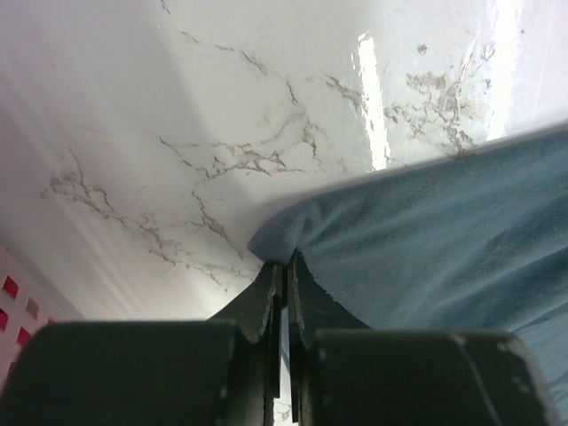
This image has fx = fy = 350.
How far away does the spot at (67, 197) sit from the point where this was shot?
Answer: 12.0 cm
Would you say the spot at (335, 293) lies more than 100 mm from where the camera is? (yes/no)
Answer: Yes
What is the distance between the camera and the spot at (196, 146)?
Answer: 11.9 cm
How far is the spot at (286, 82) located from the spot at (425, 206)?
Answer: 8.0 cm
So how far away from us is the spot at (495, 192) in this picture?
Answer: 15.2 cm
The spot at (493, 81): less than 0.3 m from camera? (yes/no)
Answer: Yes
